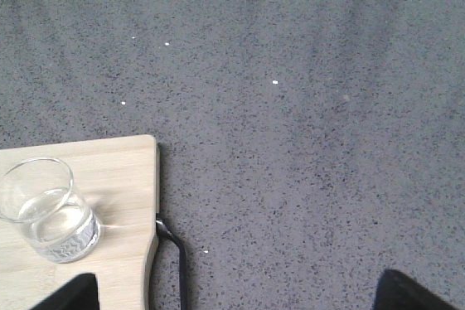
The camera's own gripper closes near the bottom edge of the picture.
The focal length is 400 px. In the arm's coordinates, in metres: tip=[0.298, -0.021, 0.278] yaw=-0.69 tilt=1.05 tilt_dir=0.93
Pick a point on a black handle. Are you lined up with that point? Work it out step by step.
Black handle: at (183, 286)
Where the gripper would land if lowered straight down: below the image
Gap right in the image ≈ -0.054 m
Gap up in the image ≈ 0.078 m
Image right, in the arm's axes = (cos(yaw), sin(yaw)) = (cos(-0.69), sin(-0.69)) = (0.771, -0.637)
Image up, in the arm's axes = (-sin(yaw), cos(yaw)) = (0.637, 0.771)
Move = gap right * image right + gap up * image up = -0.054 * (0.771, -0.637) + 0.078 * (0.637, 0.771) = (0.008, 0.095) m
New position = tip + move = (0.298, -0.021) + (0.008, 0.095) = (0.306, 0.074) m
Distance to move = sqrt(0.008^2 + 0.095^2) = 0.095 m
Lined up (within 0.02 m)? 0.095 >= 0.02, so no
